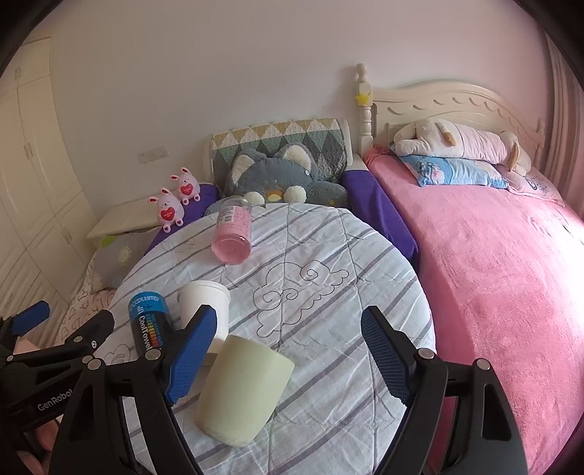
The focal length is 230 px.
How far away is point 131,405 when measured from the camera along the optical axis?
193mm

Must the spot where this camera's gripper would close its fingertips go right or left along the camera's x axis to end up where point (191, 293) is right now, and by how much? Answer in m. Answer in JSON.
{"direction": "left", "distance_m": 0.118}

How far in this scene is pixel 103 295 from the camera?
93.9cm

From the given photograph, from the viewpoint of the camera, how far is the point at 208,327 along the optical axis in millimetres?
104

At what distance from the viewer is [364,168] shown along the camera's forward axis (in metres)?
0.972

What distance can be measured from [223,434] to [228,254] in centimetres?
28.0

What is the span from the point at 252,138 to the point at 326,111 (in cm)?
42.5

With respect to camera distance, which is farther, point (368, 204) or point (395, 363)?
point (368, 204)

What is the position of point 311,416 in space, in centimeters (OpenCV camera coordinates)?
(2.5, 17.3, 18.5)

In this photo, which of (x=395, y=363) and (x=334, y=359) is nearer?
(x=395, y=363)

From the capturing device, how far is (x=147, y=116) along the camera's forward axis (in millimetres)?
1019

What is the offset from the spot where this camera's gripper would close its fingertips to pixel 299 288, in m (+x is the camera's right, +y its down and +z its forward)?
(0.016, 0.020, 0.194)

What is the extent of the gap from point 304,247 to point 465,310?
1.361ft

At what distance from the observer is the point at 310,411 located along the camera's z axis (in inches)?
7.45

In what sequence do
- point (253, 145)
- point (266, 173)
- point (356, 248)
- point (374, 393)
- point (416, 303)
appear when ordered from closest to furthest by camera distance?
point (374, 393), point (416, 303), point (356, 248), point (266, 173), point (253, 145)

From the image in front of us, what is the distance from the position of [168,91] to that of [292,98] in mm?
734

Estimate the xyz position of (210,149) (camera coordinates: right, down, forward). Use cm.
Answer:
(-39.5, -51.2, 102.8)

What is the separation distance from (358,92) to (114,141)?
5.216 ft

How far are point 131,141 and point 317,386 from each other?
166.2cm

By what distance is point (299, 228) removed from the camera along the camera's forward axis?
0.431 metres

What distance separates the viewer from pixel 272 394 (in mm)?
177

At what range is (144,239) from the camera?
992 mm

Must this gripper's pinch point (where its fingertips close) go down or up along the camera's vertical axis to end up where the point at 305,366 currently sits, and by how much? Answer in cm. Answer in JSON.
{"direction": "down", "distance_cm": 9.7}

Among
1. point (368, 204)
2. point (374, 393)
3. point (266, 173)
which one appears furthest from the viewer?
point (266, 173)

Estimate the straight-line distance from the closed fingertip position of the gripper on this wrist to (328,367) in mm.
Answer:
144

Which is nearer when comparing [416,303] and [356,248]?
[416,303]

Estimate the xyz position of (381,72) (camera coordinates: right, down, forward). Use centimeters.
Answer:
(49.9, -93.9, 83.6)
